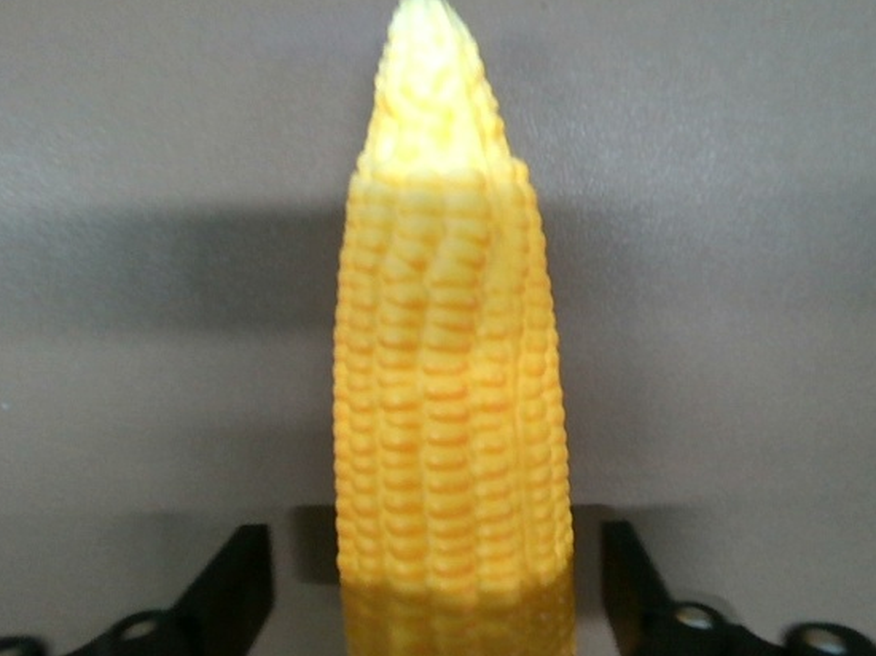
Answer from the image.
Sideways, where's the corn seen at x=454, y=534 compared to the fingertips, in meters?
right by 0.006 m
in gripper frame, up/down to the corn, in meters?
up by 0.024 m
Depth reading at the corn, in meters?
0.115 m
